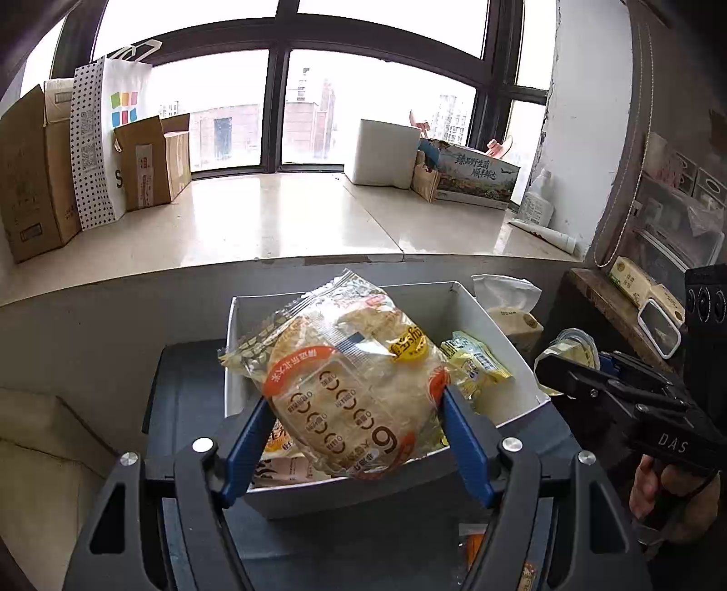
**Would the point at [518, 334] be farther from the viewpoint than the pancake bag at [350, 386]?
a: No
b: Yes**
b: Yes

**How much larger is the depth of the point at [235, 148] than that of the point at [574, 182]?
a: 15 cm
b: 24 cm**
a: 15 cm

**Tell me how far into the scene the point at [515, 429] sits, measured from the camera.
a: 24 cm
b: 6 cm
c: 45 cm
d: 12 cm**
a: 24 cm

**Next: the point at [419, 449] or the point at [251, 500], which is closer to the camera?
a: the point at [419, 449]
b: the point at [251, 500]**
a: the point at [419, 449]

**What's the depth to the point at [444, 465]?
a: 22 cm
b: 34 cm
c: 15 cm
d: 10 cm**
a: 22 cm

